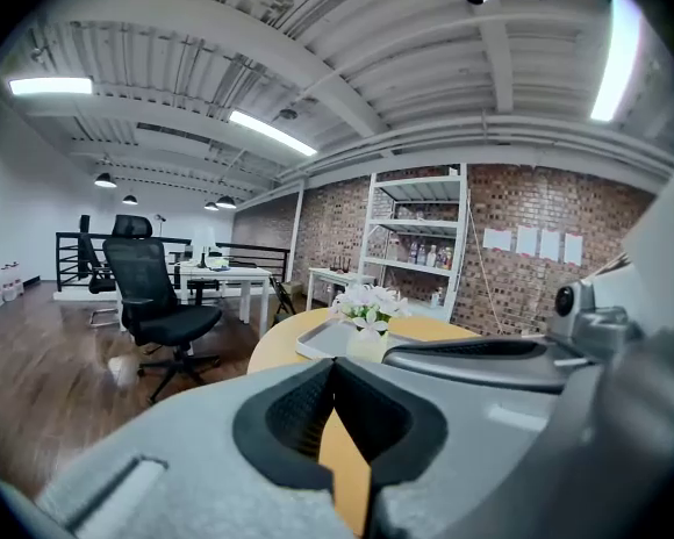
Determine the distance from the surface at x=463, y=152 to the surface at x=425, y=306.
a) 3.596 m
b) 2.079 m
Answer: b
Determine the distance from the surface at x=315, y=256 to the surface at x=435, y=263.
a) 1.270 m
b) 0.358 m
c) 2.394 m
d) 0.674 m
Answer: c
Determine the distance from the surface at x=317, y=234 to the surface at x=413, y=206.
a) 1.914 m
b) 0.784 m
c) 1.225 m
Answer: a
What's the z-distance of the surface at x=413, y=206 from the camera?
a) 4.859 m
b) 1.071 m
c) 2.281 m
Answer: c
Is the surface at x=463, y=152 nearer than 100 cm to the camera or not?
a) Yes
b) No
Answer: b
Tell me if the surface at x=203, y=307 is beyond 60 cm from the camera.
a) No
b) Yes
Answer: b
